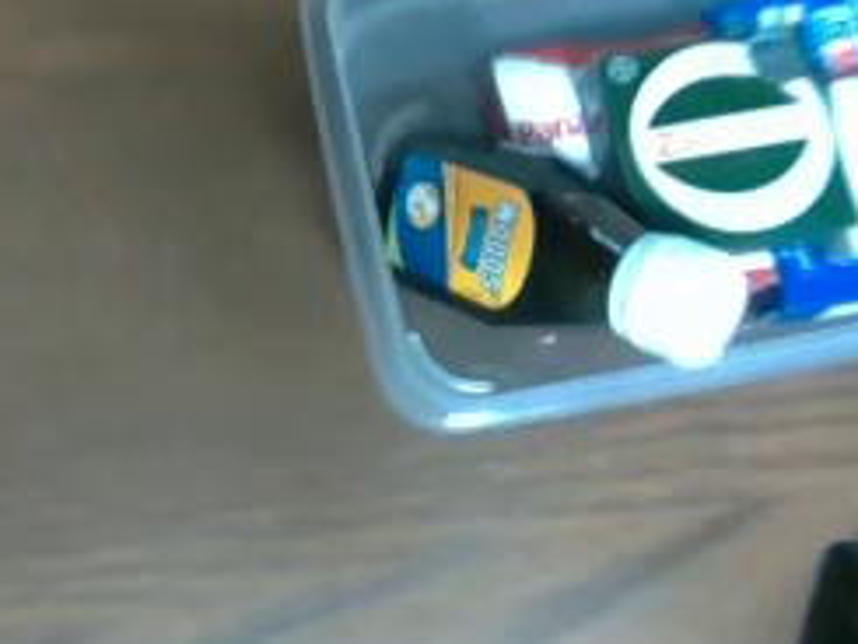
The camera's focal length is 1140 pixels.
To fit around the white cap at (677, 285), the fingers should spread 0.032 m.
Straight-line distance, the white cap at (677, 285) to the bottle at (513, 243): 0.048 m.
